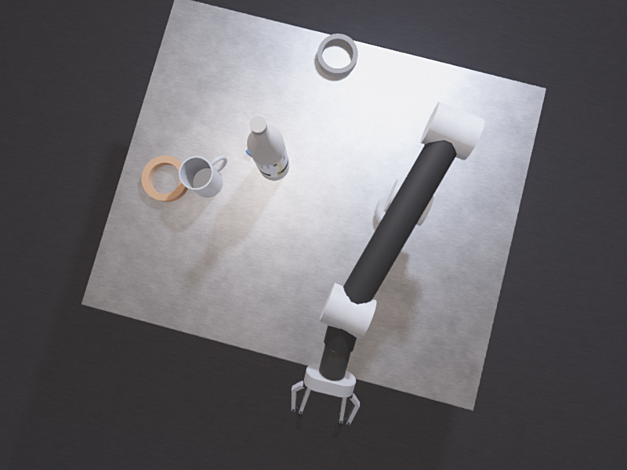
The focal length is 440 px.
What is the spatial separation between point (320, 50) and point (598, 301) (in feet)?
4.963

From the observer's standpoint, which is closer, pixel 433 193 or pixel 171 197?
pixel 433 193

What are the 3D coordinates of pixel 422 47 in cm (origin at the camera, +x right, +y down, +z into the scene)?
(46.3, -80.0, 186.0)

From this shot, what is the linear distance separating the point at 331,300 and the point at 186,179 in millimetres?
479

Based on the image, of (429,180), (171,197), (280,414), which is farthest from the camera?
(280,414)

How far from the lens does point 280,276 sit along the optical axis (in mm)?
1047

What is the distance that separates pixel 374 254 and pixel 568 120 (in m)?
1.534

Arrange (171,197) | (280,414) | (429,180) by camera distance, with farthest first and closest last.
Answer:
(280,414) → (171,197) → (429,180)

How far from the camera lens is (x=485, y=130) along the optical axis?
1074mm

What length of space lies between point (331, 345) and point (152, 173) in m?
0.616

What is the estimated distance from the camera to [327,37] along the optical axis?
1.072m

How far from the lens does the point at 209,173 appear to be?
1.066 metres

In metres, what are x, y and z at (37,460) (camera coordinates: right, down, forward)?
(-1.093, 0.894, 1.726)

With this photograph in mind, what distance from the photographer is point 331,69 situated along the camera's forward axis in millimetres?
1065

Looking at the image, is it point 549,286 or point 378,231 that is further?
point 549,286

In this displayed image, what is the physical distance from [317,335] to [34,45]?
1811 mm

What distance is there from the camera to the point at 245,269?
3.442 ft

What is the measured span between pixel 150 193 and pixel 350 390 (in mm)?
644

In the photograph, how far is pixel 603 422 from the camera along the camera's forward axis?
1.723m

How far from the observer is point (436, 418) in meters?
1.729

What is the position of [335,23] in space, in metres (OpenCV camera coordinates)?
(0.092, -0.909, 1.872)

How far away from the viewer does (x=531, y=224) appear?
1.792 m
